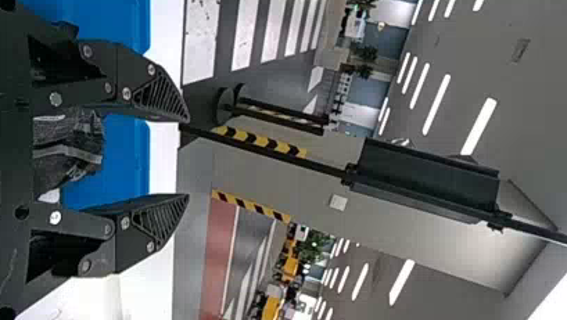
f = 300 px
Compare the depth of the black packet at (70,150) and the point at (211,93); which is closer to the camera?
1: the point at (211,93)
2: the black packet at (70,150)
Answer:
2: the black packet at (70,150)
What's the distance between the point at (250,21) and the black packet at (70,150)?
1: 8.7 ft
2: 5.5 ft
3: 13.6 ft
Answer:
1: 8.7 ft
Need the closer of the point at (366,63) and the point at (193,208) to the camera.
1: the point at (366,63)
2: the point at (193,208)
Answer:
2: the point at (193,208)
I'd like the distance from the camera to the point at (431,49).
1: 7.2 ft
2: 13.6 ft
3: 25.7 ft
Answer:
3: 25.7 ft
Am I right that the point at (250,21) is closer to the camera than the point at (462,197), or not?
1: No
2: Yes
Answer:
1: No
